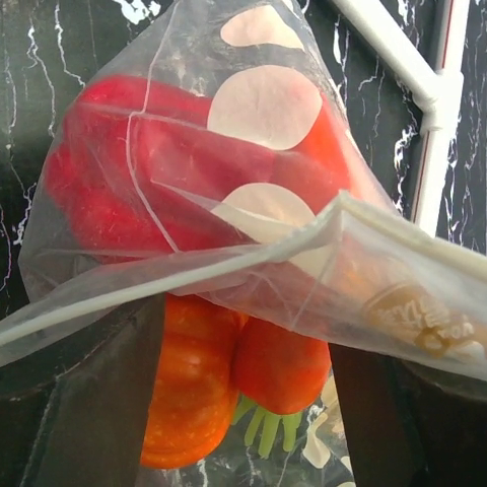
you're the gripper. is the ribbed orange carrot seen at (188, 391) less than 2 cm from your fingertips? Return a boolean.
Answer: False
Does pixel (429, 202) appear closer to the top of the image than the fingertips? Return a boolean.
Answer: True
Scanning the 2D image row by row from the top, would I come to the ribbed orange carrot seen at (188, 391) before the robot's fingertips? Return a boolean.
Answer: False
